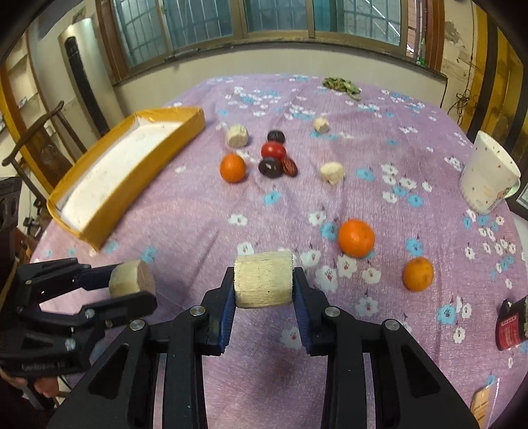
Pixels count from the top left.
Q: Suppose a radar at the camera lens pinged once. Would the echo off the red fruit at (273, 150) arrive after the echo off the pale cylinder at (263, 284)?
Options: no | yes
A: yes
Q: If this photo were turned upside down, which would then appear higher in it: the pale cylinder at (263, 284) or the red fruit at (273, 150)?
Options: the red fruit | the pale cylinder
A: the pale cylinder
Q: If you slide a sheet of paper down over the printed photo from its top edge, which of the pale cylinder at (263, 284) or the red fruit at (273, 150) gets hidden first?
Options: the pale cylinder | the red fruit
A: the red fruit
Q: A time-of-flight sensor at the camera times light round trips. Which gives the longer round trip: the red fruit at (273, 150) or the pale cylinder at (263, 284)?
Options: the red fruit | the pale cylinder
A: the red fruit
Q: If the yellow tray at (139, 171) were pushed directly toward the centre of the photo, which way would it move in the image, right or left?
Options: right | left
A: right
